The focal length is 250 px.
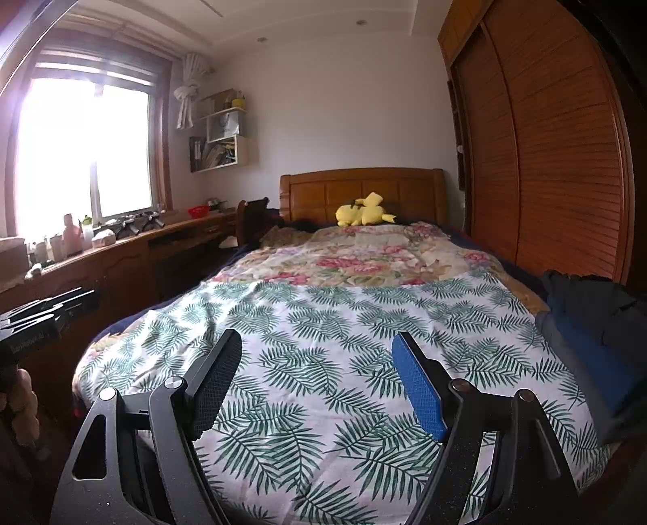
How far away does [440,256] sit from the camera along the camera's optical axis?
1074mm

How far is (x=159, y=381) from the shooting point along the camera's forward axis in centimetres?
41.1

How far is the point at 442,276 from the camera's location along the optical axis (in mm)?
880

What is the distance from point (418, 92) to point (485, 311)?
2.10 meters

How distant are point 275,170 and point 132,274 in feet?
5.20

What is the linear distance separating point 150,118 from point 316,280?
81.41 inches

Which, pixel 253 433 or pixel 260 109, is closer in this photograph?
pixel 253 433

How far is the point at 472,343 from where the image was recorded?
0.48 metres

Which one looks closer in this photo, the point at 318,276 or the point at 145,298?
the point at 318,276

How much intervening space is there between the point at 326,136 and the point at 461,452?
7.611 feet

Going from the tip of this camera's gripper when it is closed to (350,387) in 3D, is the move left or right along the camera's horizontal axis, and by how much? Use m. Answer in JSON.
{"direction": "right", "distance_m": 0.064}

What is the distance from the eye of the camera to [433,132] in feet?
5.90

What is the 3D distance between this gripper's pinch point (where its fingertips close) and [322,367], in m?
0.40

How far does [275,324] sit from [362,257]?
0.76 metres

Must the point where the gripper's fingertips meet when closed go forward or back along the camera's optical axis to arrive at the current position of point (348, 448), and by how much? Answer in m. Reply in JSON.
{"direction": "forward", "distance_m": 0.154}

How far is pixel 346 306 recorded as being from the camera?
768mm

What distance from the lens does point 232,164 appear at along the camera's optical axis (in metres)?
2.05

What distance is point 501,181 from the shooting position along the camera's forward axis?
1.03 m

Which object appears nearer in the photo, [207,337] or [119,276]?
[207,337]

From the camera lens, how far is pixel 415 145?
1.88 metres

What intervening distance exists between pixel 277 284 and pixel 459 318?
65.8 cm

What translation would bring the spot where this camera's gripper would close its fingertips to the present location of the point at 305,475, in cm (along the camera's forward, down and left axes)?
(11.6, 24.1, 1.5)

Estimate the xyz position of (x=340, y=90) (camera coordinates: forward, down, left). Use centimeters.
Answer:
(184.9, -161.7, -22.2)

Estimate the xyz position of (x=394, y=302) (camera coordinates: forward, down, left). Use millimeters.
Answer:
(754, 112, -246)

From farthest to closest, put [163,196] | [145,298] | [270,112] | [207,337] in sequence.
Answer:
[270,112], [163,196], [145,298], [207,337]

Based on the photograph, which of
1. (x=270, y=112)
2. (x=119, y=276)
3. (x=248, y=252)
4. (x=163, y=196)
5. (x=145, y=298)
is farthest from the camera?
(x=270, y=112)

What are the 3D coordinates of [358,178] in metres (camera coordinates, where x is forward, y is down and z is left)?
(2.004, -0.758, -0.365)
